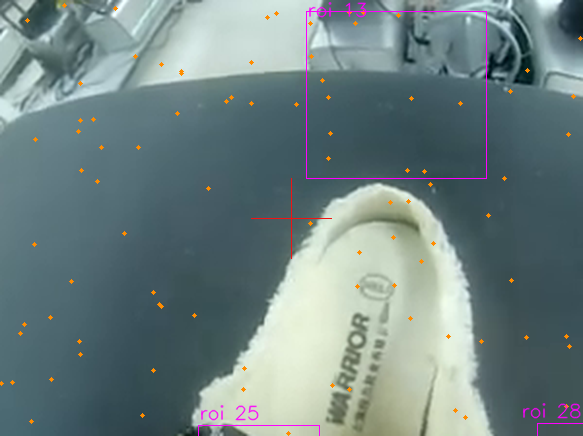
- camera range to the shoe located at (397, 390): 15.4 centimeters
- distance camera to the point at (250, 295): 23.3 centimeters
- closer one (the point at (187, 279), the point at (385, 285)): the point at (385, 285)
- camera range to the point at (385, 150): 24.9 centimeters
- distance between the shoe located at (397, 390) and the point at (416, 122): 16.6 centimeters
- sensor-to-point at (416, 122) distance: 25.1 centimeters
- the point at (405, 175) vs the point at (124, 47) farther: the point at (124, 47)
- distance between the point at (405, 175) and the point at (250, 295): 11.6 centimeters
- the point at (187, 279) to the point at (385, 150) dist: 14.9 centimeters
